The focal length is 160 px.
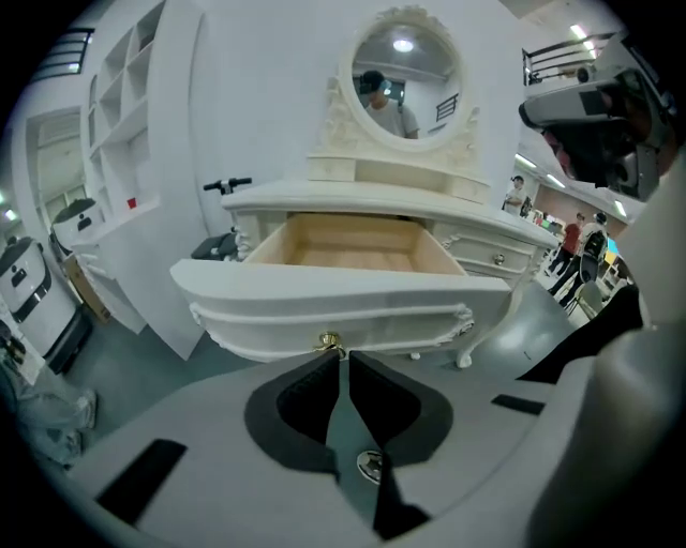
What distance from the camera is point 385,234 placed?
0.382 metres

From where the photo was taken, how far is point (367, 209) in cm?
29.0

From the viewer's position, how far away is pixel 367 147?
0.532 meters

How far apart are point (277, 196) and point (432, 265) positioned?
0.326 meters

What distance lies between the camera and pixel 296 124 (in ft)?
1.630

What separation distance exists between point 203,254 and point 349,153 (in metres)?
0.658

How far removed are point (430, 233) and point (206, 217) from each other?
107.3 centimetres

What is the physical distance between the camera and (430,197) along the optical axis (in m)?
0.398

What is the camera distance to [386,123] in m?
0.490

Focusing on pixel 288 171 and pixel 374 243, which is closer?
pixel 374 243

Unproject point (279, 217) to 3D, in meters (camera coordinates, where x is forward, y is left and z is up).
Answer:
(0.347, 0.150, 0.124)

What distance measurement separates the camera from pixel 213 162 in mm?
557

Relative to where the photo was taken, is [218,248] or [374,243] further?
[218,248]

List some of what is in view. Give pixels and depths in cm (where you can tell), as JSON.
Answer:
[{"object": "brass knob", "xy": [330, 340], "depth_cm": 11.0}, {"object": "drawer", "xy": [321, 291]}]

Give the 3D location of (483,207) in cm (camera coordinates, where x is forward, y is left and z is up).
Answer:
(45.6, -50.5, 23.4)

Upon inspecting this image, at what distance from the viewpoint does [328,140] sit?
1.701 ft

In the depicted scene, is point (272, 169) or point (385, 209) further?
point (272, 169)

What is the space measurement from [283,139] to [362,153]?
0.330m
